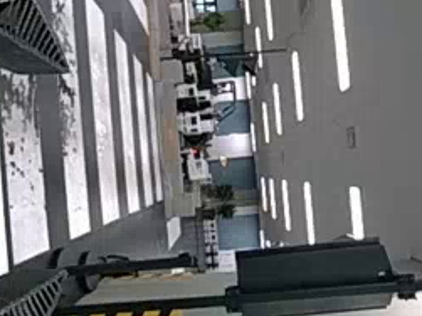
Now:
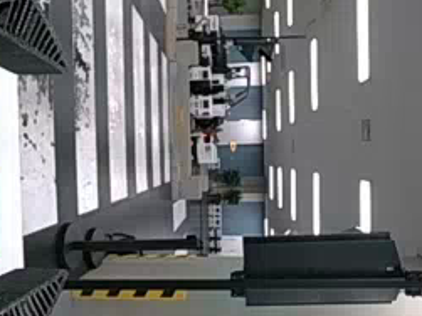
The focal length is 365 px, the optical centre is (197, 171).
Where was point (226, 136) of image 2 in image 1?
[215, 151]
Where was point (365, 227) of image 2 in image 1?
[358, 233]
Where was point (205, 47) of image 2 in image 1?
[190, 65]
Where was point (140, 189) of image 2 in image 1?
[132, 209]
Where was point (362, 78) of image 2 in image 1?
[343, 87]
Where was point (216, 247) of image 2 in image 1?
[213, 263]
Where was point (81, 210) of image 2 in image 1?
[73, 235]
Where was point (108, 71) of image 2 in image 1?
[93, 95]
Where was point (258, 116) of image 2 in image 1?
[246, 130]
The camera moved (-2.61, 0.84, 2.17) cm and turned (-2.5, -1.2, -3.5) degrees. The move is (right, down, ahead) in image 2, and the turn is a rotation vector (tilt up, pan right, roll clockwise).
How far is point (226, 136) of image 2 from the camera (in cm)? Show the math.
In image 1: (215, 151)
Lens distortion: small
Corrected for the turn = (215, 151) rotated by (2.5, 1.2, 3.5) degrees = (224, 136)
Parallax in x = 224 - 226 = -2 px, too small to triangulate
Estimated depth ≈ 1303.1 cm
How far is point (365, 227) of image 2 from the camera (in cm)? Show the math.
In image 1: (358, 233)
Lens distortion: small
Corrected for the turn = (358, 233) rotated by (2.5, 1.2, 3.5) degrees = (362, 227)
Parallax in x = 362 - 365 = -3 px, too small to triangulate
Estimated depth ≈ 425.4 cm
